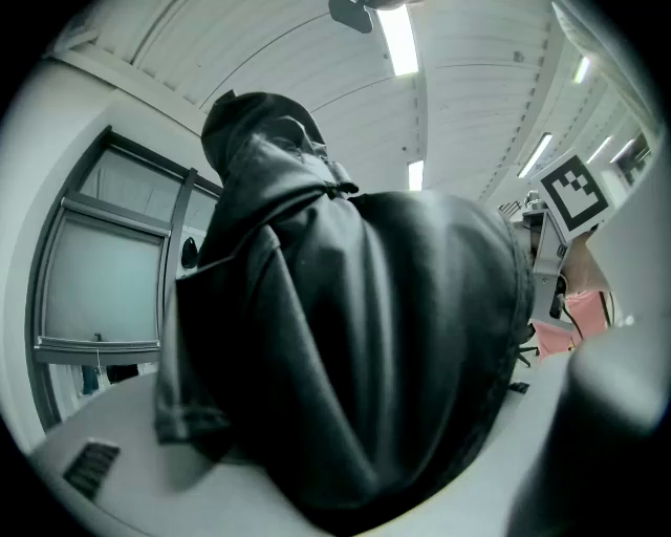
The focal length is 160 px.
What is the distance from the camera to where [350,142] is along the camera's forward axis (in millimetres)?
1489

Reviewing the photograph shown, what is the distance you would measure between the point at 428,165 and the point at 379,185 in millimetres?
783

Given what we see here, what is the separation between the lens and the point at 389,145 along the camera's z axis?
1.576m

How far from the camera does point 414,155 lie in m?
1.736

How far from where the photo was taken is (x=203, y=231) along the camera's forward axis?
1251 millimetres

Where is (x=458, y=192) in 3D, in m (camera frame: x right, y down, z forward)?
(2.334, -1.434, 2.352)

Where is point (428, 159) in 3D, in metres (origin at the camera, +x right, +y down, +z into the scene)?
(1.276, -1.481, 1.715)

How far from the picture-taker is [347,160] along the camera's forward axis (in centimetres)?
174.4

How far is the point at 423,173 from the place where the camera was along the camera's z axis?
163.3cm

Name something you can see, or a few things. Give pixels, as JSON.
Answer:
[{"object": "black umbrella", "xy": [358, 345]}, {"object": "dark-framed window", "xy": [106, 283]}, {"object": "cube", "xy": [574, 195]}]

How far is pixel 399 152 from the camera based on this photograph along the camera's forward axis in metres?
1.688

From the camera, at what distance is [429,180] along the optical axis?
2116 millimetres
